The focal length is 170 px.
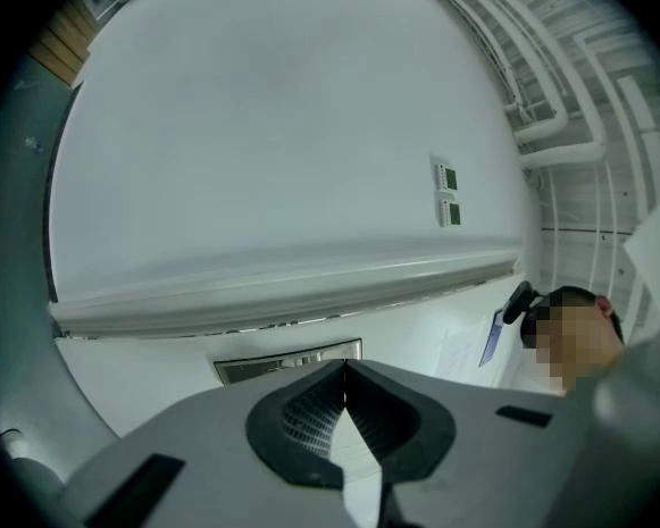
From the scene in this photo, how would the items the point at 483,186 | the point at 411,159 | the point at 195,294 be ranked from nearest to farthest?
the point at 195,294 < the point at 411,159 < the point at 483,186

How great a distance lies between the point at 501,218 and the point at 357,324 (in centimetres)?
78.3

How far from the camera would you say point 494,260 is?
0.529 metres

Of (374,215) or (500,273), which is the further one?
(500,273)

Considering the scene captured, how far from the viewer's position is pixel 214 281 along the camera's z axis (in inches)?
12.86

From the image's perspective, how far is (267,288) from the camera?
1.154 ft

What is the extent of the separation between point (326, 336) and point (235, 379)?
0.803 feet

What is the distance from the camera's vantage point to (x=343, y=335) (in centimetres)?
38.5

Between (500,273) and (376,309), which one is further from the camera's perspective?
(500,273)

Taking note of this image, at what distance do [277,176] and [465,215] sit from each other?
0.586 m

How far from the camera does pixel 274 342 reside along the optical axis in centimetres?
34.7

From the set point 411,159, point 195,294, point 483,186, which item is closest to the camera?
point 195,294

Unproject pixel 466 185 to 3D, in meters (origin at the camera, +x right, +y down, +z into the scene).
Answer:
(0.471, -0.286, 0.466)

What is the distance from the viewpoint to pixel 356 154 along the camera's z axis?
0.375 m

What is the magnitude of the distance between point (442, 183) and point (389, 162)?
0.200 m

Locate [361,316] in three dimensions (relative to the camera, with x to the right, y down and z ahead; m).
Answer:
(0.075, 0.125, 0.391)

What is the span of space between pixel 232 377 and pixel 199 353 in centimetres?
9.4

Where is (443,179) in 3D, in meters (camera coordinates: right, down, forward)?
(0.349, -0.271, 0.441)

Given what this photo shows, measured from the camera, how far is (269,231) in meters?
0.352

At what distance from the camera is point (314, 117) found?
13.52 inches

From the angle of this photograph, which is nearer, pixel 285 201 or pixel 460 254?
pixel 285 201

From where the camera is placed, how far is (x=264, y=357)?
1.130 ft

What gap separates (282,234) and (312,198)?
104 millimetres
